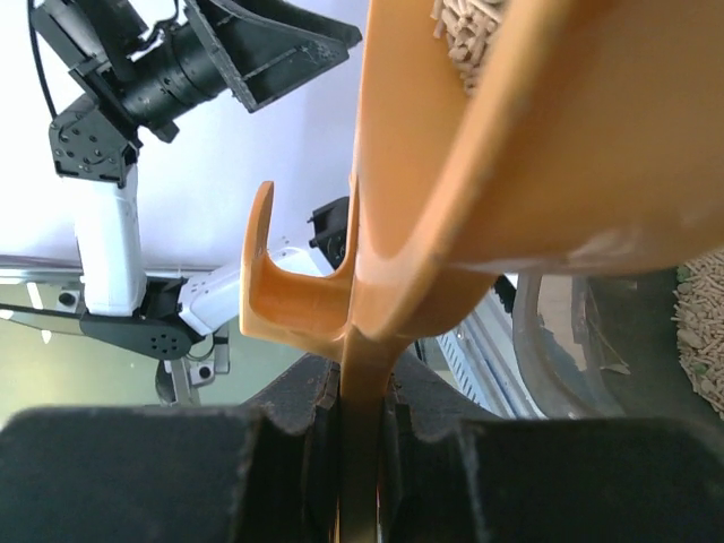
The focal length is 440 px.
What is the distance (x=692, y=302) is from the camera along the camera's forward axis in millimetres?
209

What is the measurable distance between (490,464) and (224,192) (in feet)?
2.73

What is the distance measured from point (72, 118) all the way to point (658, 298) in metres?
0.46

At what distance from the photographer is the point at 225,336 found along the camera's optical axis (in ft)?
3.05

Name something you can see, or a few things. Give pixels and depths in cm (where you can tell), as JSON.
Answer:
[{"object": "litter box", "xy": [554, 339]}, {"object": "yellow-orange litter scoop", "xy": [509, 136], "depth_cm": 5.0}]

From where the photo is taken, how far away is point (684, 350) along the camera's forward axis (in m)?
0.21

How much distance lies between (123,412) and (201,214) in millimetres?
842

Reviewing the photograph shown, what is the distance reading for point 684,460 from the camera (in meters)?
0.03

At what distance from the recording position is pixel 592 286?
0.719 feet

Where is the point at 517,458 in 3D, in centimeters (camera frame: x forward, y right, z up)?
(3.2, 1.1, -1.4)

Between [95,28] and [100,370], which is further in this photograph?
[100,370]

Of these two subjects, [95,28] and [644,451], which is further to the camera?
[95,28]

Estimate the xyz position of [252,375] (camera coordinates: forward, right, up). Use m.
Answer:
(0.990, -0.253, -0.233)

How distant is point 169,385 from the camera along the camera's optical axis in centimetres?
73.7

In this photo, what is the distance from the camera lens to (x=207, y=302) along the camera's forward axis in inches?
21.39

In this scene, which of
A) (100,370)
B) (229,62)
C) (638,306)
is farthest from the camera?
(100,370)

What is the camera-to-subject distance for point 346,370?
8.8 cm

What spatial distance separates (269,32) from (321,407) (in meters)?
0.32
